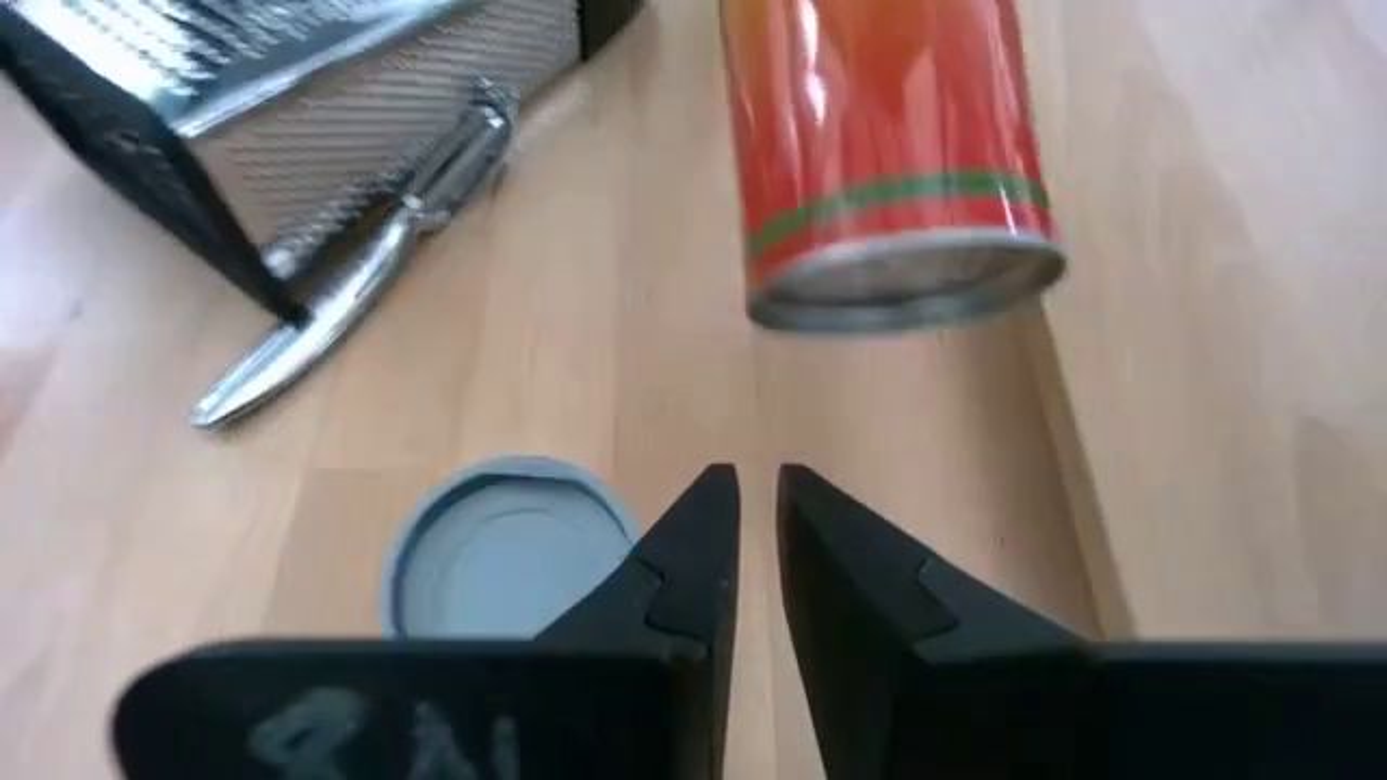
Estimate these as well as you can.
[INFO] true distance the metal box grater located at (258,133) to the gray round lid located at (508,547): 14.1 cm
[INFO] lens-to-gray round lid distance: 18.3 cm
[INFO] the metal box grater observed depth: 20.4 cm
